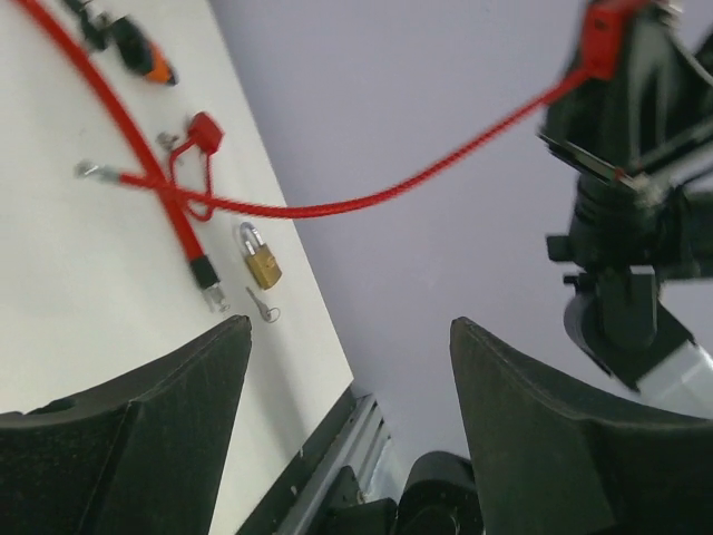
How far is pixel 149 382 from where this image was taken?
0.291 ft

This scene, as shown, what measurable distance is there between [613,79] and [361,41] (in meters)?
0.54

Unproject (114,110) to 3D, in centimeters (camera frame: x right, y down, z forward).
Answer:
(-18.8, -12.5, 32.9)

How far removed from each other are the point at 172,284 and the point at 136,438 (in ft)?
0.90

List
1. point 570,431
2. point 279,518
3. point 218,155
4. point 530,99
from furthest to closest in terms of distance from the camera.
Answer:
point 530,99
point 218,155
point 279,518
point 570,431

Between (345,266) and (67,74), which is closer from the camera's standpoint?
(67,74)

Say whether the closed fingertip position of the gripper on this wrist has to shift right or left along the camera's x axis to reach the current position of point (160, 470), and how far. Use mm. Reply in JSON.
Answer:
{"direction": "left", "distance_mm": 35}

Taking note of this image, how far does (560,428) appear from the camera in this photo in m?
0.07

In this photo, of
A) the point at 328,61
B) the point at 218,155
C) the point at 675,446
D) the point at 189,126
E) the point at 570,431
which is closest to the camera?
the point at 675,446

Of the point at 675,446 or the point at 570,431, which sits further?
the point at 570,431

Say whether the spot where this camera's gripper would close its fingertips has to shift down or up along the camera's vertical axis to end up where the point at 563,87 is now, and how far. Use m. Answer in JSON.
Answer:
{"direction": "up", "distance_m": 0.122}

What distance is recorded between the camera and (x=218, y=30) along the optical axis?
66.0 centimetres

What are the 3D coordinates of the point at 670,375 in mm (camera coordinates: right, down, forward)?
(219, 71, 301)

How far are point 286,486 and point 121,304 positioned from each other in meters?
0.23

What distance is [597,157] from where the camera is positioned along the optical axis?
0.836 ft

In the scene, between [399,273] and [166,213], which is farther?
[399,273]

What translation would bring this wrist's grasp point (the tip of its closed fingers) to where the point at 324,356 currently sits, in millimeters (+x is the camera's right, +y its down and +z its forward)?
(-41, 89, 418)

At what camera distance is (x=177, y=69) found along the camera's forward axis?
1.554 feet

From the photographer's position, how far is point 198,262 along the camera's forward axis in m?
0.35

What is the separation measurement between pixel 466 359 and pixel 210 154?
15.73 inches

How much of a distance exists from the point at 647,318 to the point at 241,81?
67.1 centimetres

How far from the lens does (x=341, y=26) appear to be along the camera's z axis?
2.222ft

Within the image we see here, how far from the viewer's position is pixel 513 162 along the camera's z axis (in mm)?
637

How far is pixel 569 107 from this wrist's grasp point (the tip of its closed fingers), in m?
0.20

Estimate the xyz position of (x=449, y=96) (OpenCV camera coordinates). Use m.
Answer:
(0.136, -0.267, 0.650)

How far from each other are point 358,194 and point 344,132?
0.332ft

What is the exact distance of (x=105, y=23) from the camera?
0.35 meters
